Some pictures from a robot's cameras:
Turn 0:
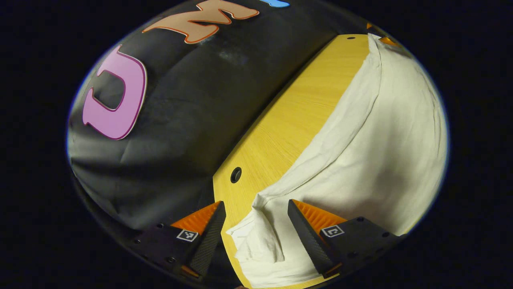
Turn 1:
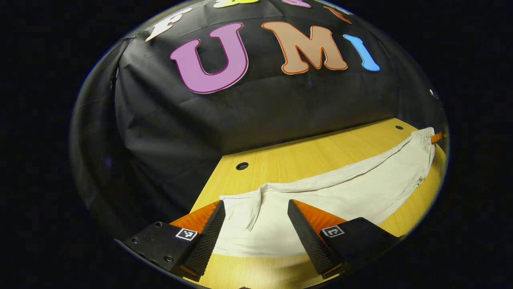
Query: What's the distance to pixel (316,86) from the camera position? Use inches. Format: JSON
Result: {"estimate_in": 15.6}
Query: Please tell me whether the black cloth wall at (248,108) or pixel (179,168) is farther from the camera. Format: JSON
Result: {"estimate": "pixel (179,168)"}
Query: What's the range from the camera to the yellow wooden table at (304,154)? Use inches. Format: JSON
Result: {"estimate_in": 17.9}
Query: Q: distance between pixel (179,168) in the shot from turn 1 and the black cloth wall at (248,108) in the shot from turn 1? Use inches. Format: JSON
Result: {"estimate_in": 19.8}
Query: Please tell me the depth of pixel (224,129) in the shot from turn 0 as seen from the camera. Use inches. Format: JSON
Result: {"estimate_in": 16.9}
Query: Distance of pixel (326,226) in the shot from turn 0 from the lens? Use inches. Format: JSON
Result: {"estimate_in": 3.0}
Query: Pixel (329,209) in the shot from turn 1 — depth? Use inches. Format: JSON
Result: {"estimate_in": 7.8}
